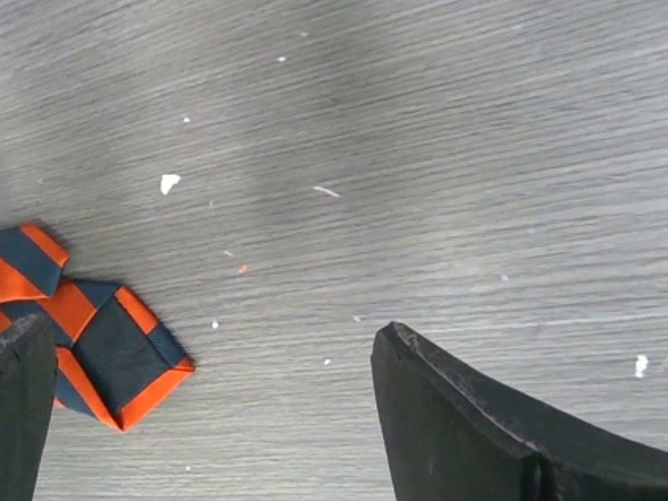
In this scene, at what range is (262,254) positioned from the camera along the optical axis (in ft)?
0.888

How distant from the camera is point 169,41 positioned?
253mm

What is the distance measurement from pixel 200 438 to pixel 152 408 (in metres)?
0.026

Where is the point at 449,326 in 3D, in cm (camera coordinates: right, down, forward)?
(4.2, 2.9, 26.3)

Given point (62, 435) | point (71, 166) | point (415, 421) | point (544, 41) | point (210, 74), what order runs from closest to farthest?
point (415, 421)
point (544, 41)
point (210, 74)
point (71, 166)
point (62, 435)

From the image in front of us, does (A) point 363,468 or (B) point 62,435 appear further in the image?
(B) point 62,435

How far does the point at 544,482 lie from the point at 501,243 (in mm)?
179

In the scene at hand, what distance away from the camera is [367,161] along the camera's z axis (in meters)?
0.250

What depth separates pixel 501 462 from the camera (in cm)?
8.6

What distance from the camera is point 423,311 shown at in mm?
263

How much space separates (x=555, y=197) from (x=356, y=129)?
0.230ft

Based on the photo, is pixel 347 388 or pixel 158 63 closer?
pixel 158 63

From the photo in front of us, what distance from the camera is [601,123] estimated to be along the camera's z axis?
231 millimetres

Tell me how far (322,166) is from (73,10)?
117 mm

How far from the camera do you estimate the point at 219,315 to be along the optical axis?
28.3 cm

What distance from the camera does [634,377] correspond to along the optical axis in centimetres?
25.4

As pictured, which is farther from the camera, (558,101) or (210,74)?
(210,74)

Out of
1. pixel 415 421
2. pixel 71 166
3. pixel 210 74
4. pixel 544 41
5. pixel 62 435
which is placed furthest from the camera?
pixel 62 435

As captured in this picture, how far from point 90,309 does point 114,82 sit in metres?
0.100

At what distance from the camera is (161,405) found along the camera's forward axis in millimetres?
305

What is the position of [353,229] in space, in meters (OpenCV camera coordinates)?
(0.006, -0.008, 0.259)

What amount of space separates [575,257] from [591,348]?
3.4 cm

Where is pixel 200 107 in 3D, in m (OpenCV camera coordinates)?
(-0.052, -0.055, 0.258)
